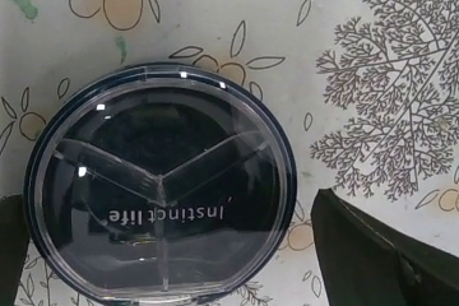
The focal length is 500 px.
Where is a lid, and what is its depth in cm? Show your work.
Pixel: (163, 180)
Opposite edges: (31, 230), (288, 144)
Size in pixels = sqrt((288 - 31)^2 + (230 - 144)^2) = 271 px
Physical size ≈ 7.6 cm
Distance = focal length * physical size / size in pixels = 500 * 7.6 / 271 = 14.0 cm
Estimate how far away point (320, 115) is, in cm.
15.3
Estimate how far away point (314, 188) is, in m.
0.162
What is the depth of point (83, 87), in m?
0.140
